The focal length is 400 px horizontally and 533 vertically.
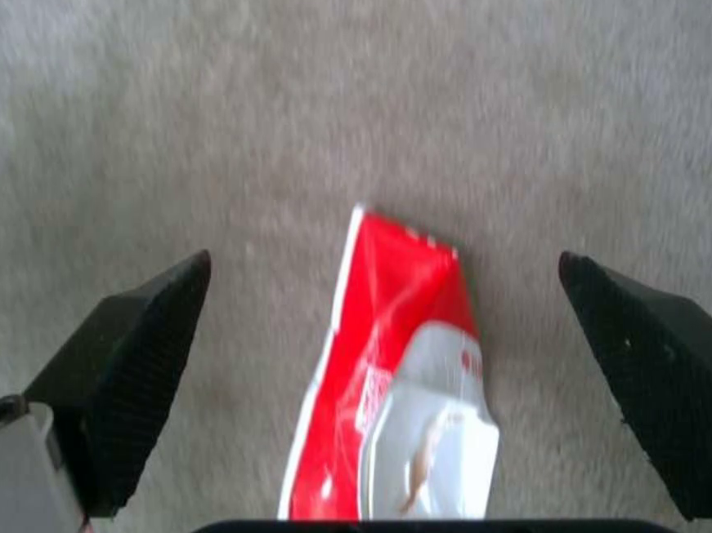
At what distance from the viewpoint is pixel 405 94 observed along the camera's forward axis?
0.850 feet

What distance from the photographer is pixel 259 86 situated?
277 millimetres

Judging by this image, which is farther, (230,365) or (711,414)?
(230,365)

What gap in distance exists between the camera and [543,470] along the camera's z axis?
0.23 m

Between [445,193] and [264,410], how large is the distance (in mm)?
157

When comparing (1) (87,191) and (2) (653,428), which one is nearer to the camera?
(2) (653,428)

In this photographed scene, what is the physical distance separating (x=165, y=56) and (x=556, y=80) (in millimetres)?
274

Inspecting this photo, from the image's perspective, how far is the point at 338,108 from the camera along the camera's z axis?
0.27m

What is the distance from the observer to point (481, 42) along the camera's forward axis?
0.834 ft

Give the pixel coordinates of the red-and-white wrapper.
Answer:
(398, 388)

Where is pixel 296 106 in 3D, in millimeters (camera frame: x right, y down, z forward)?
(-41, -83, 271)

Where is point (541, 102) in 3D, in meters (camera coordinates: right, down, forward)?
(0.115, -0.076, 0.245)

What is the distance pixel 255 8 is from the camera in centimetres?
28.2

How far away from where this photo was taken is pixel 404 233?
229mm

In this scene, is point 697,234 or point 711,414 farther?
point 697,234

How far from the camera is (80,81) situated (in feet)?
0.97

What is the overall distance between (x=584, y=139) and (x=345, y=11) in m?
0.17

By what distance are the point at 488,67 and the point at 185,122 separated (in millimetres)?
212
